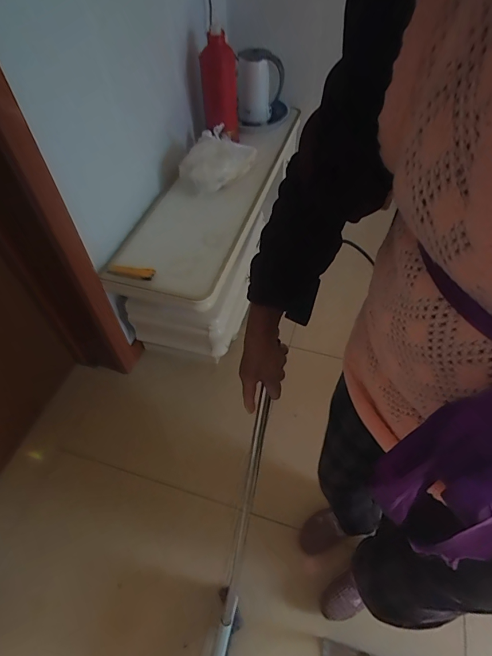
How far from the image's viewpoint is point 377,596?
1.969ft

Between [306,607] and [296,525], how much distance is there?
7.21 inches

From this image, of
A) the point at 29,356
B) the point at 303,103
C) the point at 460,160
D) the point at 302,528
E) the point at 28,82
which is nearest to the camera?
the point at 460,160

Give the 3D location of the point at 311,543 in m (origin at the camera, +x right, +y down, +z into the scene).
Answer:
(0.177, 0.586, 1.027)

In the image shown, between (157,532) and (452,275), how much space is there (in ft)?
3.750

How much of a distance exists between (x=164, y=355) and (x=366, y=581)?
989 millimetres

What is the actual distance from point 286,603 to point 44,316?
1051 mm

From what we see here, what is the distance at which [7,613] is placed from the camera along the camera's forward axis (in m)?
0.964

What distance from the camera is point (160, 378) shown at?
1374 millimetres

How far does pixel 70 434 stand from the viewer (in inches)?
49.18

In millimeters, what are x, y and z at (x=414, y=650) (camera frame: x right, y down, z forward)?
(389, 746, 874)

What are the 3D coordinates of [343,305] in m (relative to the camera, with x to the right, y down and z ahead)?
(0.335, -0.077, 1.296)

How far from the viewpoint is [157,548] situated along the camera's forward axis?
1.067 m

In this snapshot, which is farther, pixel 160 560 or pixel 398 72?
pixel 160 560

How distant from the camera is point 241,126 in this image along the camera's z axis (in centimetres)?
143.2

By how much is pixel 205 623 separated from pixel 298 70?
1895 mm

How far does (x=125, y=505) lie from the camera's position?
1.152 metres

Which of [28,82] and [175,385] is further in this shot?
[175,385]

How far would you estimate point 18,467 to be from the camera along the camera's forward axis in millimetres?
1177

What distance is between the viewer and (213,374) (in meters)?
1.370

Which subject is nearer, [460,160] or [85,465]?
[460,160]

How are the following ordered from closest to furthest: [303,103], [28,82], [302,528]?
[28,82], [302,528], [303,103]

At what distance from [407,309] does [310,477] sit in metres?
1.002
